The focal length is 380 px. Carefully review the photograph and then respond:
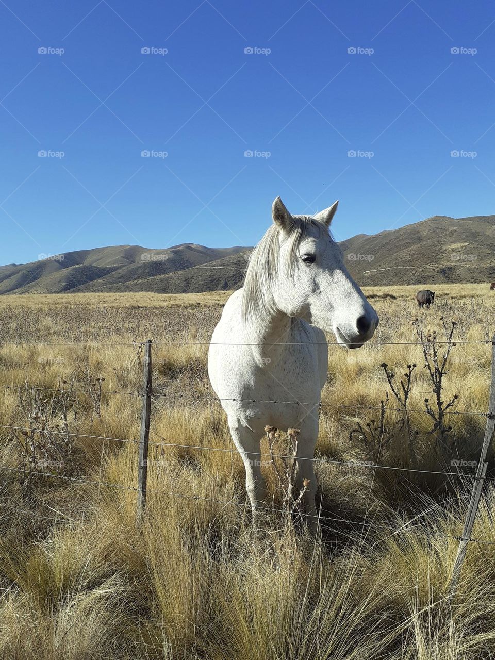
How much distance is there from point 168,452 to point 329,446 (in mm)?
1697

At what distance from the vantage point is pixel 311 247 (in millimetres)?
2150

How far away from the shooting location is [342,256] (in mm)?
2252

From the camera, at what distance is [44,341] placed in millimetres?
9883

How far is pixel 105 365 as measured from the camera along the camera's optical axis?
273 inches

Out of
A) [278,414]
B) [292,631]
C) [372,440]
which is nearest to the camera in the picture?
[292,631]

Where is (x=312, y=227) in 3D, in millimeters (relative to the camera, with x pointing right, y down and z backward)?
(386, -605, -2250)

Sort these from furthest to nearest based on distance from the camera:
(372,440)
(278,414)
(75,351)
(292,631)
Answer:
(75,351)
(372,440)
(278,414)
(292,631)

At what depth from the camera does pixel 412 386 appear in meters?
5.21

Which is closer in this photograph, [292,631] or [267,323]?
[292,631]

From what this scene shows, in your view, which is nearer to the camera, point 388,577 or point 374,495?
point 388,577

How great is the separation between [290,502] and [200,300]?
3618cm

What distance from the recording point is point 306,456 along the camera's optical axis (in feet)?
9.05

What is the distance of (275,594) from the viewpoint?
1.78 m

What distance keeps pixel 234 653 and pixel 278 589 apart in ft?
1.02

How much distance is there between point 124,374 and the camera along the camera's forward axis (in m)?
6.50

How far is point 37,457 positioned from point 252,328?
2581mm

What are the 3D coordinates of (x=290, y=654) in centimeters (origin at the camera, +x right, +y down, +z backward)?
(18, 132, -155)

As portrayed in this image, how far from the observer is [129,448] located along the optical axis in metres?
3.68

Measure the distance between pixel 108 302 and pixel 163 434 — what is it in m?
36.1

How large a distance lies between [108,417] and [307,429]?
2688mm

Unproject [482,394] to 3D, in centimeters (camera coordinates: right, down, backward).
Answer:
(294, 81, -475)
